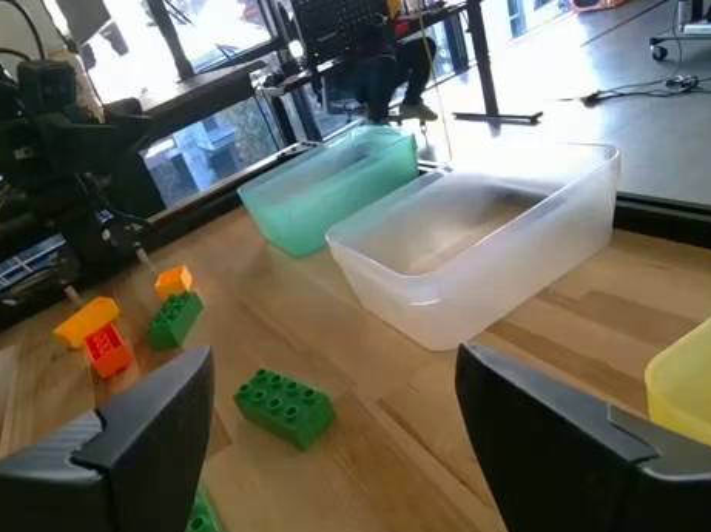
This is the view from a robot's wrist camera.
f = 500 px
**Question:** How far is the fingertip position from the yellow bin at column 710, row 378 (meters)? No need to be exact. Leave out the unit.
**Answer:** 0.18

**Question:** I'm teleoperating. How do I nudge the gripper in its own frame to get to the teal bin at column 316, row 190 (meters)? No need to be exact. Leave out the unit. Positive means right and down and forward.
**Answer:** [0.01, 0.04, 0.41]

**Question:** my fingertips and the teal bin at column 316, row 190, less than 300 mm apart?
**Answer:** No.

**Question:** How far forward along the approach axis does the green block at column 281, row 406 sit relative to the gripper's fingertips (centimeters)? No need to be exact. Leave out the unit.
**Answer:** 17

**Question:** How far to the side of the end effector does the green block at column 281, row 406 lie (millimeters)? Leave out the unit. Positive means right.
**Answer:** -18

